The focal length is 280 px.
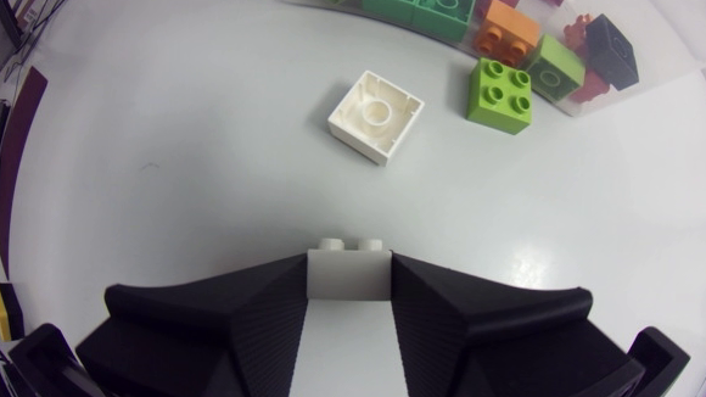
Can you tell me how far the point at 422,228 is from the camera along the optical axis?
0.429 ft

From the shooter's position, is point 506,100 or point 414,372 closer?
point 414,372

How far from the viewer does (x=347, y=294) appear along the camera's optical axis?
0.319ft

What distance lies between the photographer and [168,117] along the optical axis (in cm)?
14.7

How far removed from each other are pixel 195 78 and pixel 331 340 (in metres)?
0.178

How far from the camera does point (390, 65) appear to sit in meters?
0.143

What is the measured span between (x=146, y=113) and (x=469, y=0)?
0.693 ft

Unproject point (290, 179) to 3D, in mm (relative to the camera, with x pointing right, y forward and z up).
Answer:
(-32, 137, 9)

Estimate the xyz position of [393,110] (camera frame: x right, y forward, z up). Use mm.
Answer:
(18, 120, 40)

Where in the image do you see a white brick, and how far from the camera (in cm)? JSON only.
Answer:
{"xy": [349, 280], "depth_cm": 9.8}

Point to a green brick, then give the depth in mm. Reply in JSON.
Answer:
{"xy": [509, 89], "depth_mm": 118}

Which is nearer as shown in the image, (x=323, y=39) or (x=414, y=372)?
(x=414, y=372)

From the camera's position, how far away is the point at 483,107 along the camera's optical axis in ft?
0.389

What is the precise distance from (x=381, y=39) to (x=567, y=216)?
0.153 metres

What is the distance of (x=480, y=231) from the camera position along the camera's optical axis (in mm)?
129

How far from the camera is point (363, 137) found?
0.119 metres

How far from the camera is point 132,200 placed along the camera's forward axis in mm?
142

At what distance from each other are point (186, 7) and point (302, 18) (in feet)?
0.386
